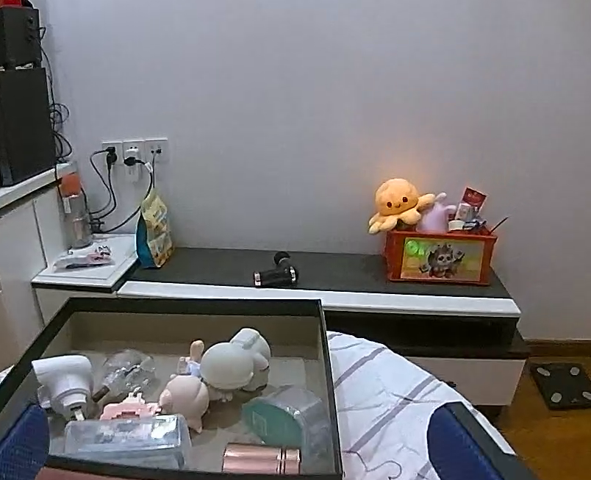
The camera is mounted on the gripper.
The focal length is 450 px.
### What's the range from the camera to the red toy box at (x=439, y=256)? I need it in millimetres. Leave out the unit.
1294

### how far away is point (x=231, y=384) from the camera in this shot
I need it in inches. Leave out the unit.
14.3

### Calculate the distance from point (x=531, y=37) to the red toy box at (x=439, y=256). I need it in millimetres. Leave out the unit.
804

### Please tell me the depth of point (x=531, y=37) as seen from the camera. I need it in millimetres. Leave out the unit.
1245

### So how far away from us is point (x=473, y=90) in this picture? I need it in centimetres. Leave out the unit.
133.1

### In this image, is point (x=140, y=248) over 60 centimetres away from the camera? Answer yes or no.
yes

